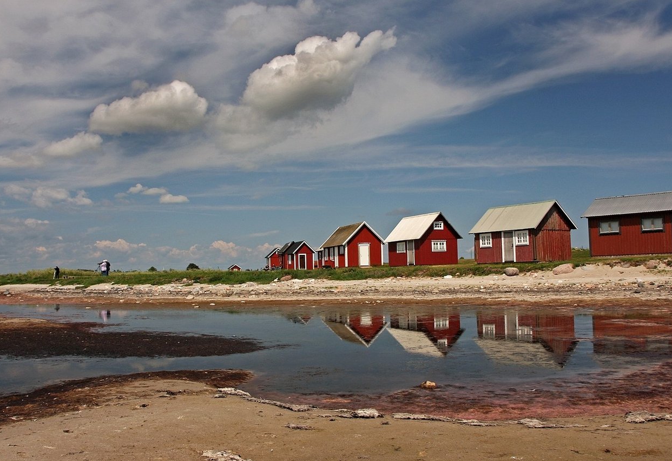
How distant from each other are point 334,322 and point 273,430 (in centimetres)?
1555

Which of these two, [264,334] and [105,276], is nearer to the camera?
[264,334]

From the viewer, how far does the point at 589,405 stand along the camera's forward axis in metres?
9.22

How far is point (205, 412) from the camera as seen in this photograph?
9026mm

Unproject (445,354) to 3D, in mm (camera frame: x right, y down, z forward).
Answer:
(3140, 3561, 14847)

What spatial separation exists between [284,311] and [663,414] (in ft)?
72.9

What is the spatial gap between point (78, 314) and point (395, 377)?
25300mm

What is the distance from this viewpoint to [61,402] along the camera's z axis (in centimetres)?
1025

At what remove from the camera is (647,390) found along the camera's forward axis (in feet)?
32.9

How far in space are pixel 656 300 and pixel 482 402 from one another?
67.6ft

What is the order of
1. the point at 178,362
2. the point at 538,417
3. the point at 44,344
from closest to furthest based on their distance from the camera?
the point at 538,417 → the point at 178,362 → the point at 44,344

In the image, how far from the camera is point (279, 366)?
46.1 ft

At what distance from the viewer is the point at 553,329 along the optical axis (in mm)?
18651

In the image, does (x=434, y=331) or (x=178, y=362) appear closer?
(x=178, y=362)

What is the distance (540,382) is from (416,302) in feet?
64.2

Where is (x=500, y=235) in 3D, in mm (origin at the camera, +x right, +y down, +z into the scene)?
(14825, 437, 46315)

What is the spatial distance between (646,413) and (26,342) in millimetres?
19551

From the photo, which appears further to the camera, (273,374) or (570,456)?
(273,374)

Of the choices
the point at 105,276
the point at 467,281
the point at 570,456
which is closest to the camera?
the point at 570,456

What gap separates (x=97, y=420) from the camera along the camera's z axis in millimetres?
8614

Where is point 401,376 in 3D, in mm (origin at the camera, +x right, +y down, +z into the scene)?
(1570, 3476, 12322)

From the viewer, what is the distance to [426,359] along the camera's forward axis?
14251mm

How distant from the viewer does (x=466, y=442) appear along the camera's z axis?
703 cm
